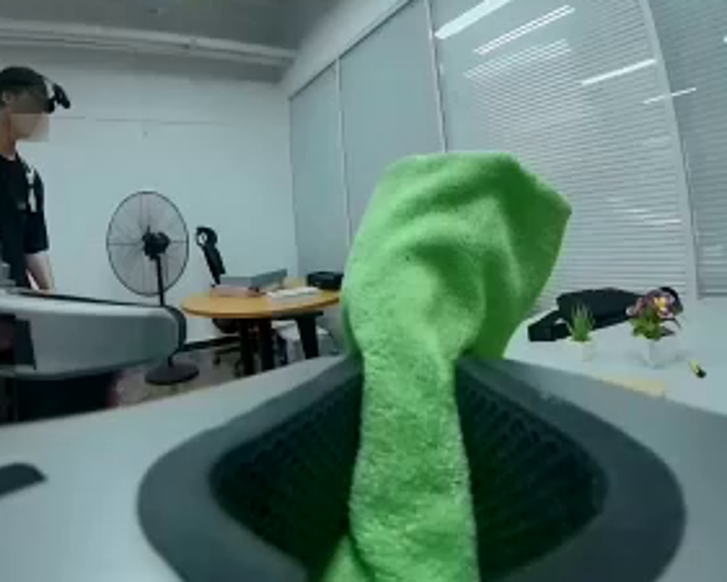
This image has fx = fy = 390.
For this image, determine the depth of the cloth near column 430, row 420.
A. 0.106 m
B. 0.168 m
A

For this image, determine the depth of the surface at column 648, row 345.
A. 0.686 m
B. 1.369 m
A

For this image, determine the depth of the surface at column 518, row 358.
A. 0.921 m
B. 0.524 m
A

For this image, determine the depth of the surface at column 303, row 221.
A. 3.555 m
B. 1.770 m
A

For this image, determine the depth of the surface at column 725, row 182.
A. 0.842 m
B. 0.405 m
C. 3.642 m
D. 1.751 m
A

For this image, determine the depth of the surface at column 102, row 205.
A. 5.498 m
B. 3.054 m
B

